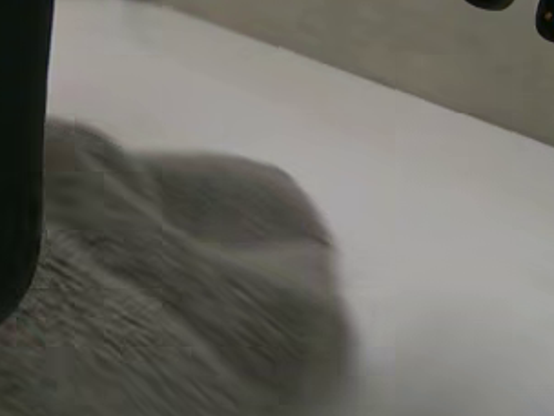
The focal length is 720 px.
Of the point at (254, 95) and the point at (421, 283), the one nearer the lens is the point at (421, 283).
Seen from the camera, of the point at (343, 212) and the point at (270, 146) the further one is the point at (270, 146).
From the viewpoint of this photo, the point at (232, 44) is 30.3 inches away.
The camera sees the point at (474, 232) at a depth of 17.2 inches.
